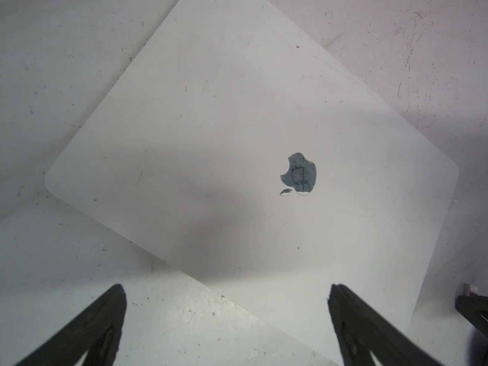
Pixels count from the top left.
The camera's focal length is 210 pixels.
1. How much approach distance remains between the fingertips and the dark apple logo in centimetres? Roughly is fine.
9 cm
2. Tell me if the tool tip is pointed at the dark apple logo with no more than 4 cm of miss.
no
